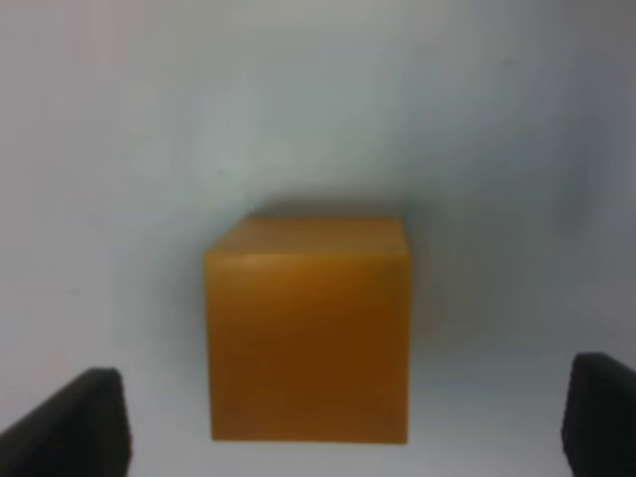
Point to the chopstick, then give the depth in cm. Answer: There isn't a chopstick in this view.
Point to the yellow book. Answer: I can't see the yellow book here.
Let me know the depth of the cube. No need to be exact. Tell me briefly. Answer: Roughly 12 cm from the viewpoint.
